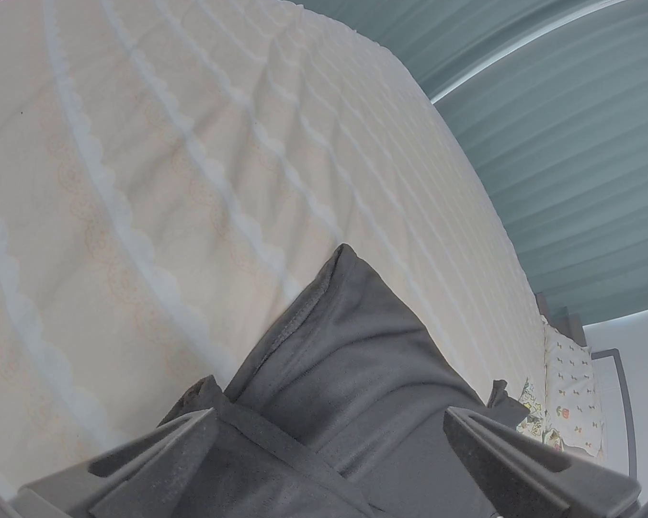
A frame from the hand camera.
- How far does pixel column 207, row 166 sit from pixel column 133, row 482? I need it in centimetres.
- about 19.6 centimetres
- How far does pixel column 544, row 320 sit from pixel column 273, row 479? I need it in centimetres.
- about 167.8 centimetres
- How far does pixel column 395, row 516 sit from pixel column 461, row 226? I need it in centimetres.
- about 55.7 centimetres
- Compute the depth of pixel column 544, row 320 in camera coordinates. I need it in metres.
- about 1.124 metres
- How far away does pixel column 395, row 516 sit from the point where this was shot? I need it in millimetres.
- about 151 millimetres
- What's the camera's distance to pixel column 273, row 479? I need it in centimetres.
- about 11.6 centimetres
